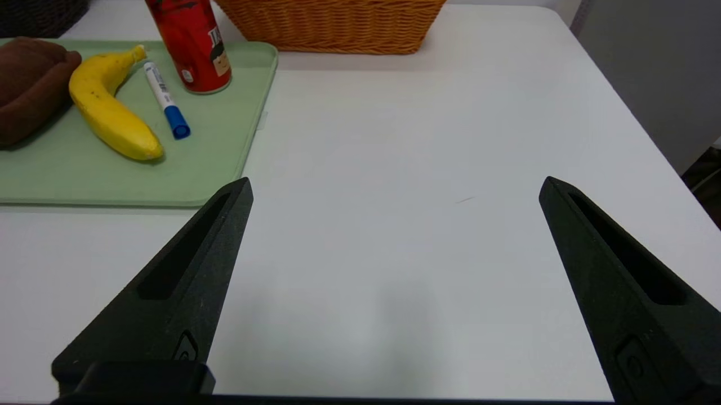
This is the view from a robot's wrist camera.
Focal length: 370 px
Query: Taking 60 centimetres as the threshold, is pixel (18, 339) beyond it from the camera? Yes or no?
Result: no
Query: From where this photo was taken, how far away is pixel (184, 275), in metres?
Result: Its depth is about 0.077 metres.
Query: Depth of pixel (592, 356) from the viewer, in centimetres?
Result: I'd estimate 23.0 centimetres.
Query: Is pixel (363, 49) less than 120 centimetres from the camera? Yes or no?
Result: yes
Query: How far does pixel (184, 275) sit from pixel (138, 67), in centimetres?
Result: I get 47.6 centimetres.
